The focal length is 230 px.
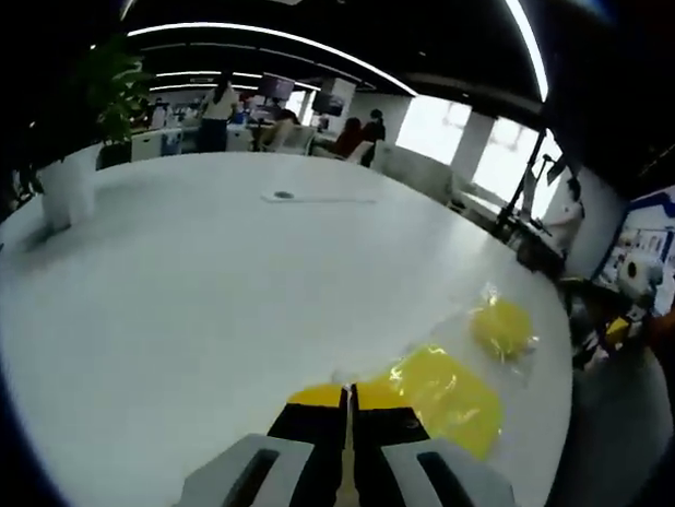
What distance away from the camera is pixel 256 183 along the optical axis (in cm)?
48.7

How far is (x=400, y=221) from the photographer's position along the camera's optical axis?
0.49 m

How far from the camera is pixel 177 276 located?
0.616ft

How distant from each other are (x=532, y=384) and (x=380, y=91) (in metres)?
6.81

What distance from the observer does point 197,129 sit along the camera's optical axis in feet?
6.77

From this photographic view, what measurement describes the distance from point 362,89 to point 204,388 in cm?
713.7

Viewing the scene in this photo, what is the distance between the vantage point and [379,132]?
10.463 ft

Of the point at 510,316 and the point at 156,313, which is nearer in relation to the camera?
the point at 156,313

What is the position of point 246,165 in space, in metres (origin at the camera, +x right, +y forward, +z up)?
(-0.272, 0.618, 0.265)

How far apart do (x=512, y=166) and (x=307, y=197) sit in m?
4.77

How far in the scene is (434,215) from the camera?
643mm

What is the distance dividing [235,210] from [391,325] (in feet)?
0.94

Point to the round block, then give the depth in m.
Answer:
[502, 327], 0.189 m

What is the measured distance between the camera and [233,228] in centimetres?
28.9

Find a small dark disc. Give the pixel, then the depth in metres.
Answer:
[282,196], 0.441 metres

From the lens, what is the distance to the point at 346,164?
3.533 ft

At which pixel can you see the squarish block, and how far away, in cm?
[448,393], 11.0 cm

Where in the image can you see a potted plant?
(71, 153)

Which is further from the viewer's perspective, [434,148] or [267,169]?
[434,148]

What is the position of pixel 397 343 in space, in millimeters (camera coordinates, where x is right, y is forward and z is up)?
(52, 189, -79)

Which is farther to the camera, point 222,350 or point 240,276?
point 240,276
